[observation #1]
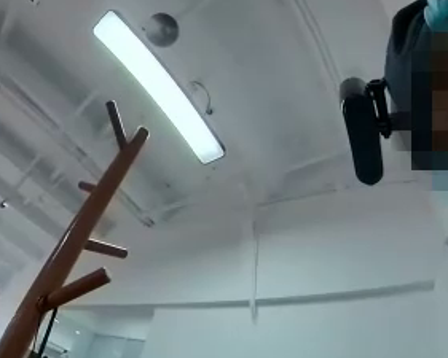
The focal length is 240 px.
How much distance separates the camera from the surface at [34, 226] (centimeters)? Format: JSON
{"estimate_cm": 307}
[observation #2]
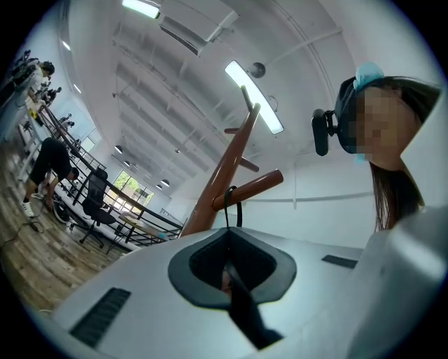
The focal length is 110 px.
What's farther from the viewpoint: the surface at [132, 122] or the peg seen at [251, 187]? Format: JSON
{"estimate": "surface at [132, 122]"}
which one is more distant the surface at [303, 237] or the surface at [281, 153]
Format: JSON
{"estimate": "surface at [281, 153]"}
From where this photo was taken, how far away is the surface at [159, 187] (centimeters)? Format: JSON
{"estimate_cm": 505}
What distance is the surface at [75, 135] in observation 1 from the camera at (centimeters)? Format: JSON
{"estimate_cm": 229}
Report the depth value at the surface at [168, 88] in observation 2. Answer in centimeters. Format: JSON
{"estimate_cm": 179}
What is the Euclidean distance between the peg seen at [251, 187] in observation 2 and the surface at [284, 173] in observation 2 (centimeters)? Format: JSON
{"estimate_cm": 218}
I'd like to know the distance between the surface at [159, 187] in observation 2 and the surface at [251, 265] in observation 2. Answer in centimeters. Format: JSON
{"estimate_cm": 608}
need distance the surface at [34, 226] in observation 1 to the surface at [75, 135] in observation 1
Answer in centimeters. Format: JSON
{"estimate_cm": 208}
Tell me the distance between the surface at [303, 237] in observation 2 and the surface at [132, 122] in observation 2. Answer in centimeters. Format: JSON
{"estimate_cm": 570}
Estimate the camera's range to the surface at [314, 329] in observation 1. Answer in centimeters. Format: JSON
{"estimate_cm": 147}
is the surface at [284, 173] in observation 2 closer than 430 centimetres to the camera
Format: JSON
{"estimate": true}
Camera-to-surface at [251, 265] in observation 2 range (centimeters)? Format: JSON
{"estimate_cm": 7}
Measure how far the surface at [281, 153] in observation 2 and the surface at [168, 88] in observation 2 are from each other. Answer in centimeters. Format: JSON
{"estimate_cm": 305}
